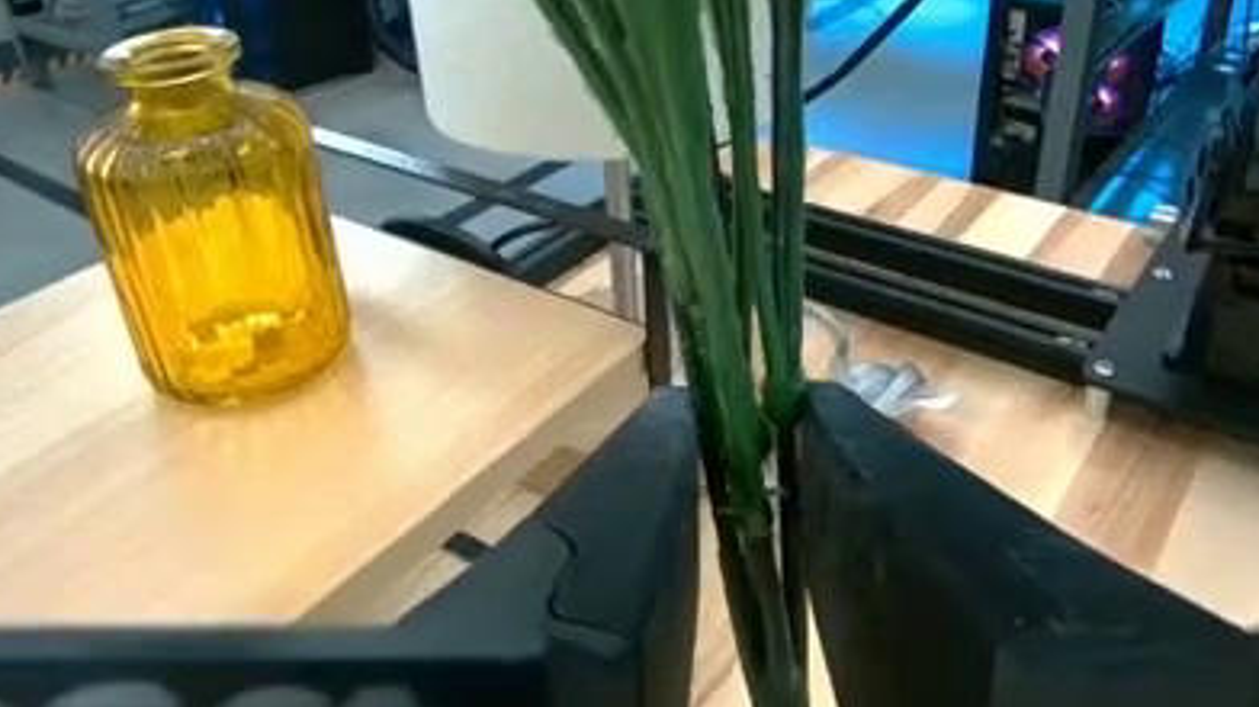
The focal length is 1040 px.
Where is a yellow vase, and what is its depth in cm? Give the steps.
Position in the image: (194, 162)
Edges: (164, 30), (250, 396)
Size in pixels = sqrt((250 - 164)**2 + (396 - 30)**2) = 376 px
Actual size ~ 10.2 cm
Distance = focal length * actual size / size in pixels = 1040 * 10.2 / 376 = 28.2 cm
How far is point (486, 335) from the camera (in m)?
0.32
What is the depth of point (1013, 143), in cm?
224.1
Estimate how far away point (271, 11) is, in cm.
319.8
